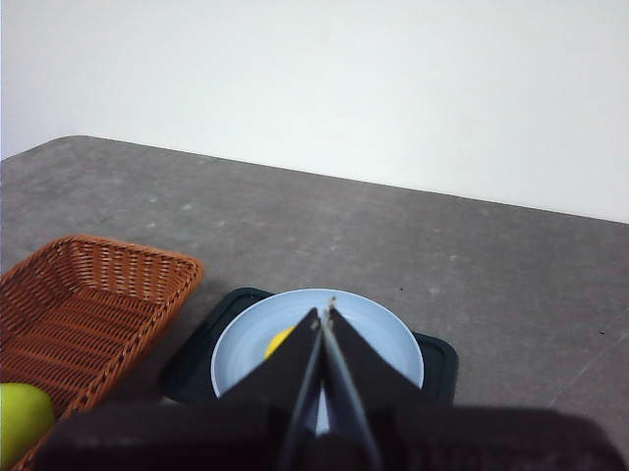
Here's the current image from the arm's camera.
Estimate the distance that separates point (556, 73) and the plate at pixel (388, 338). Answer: 18.3 in.
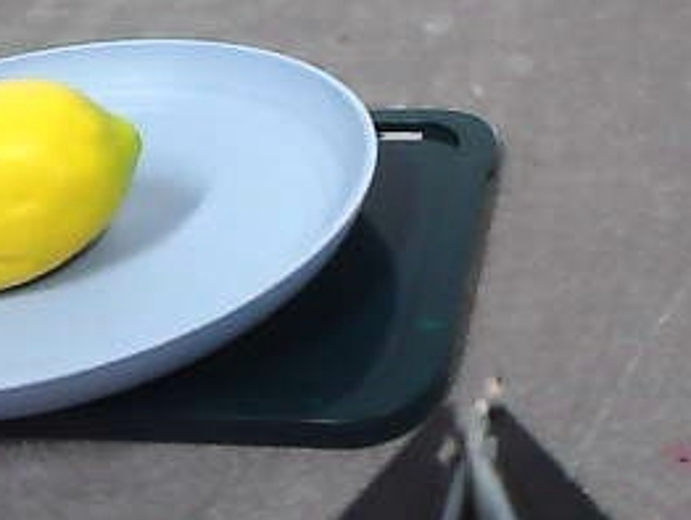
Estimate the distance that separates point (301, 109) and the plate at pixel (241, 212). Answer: 1.8 in.
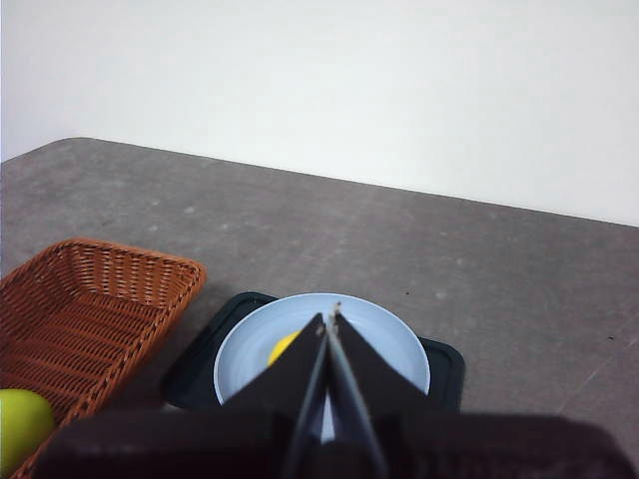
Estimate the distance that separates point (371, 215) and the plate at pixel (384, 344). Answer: 11.7 in.
